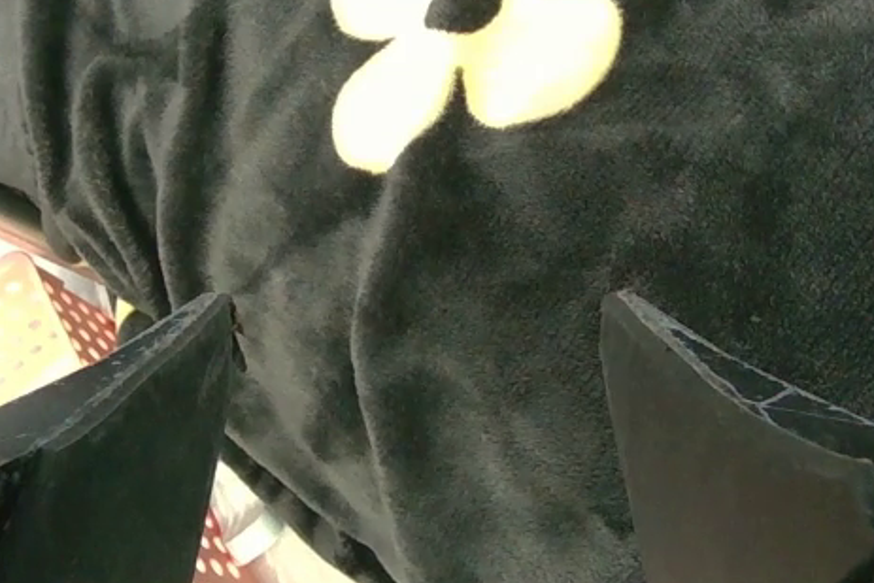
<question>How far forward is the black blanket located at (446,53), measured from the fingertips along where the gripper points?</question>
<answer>I'd say 10.5 cm.</answer>
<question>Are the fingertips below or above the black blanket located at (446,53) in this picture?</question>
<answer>The fingertips appear below the black blanket located at (446,53) in the picture.</answer>
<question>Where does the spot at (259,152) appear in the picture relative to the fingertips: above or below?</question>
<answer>In the picture, the spot at (259,152) is above the fingertips.</answer>
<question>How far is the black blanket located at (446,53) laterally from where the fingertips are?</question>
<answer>From here, 0.8 cm right.</answer>
